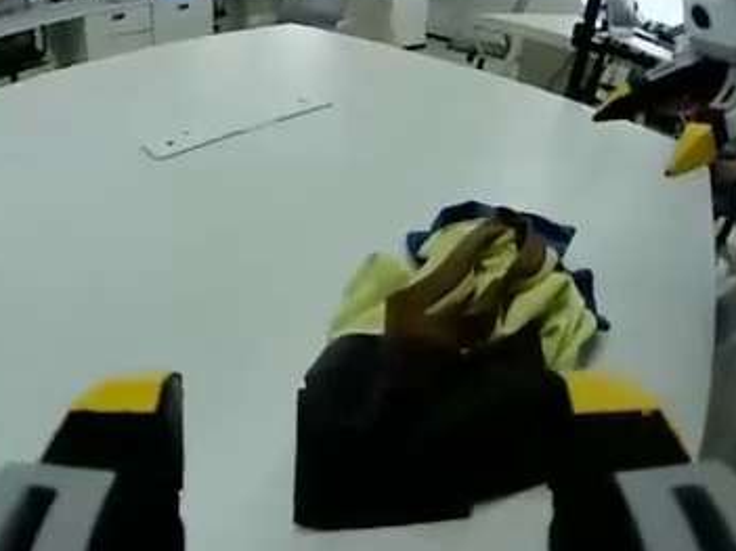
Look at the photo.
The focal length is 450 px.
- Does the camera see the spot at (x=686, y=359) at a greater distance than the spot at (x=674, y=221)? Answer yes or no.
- no
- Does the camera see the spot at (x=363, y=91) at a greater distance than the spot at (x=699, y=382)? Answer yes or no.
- yes
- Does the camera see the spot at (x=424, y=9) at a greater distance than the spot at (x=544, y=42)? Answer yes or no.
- yes
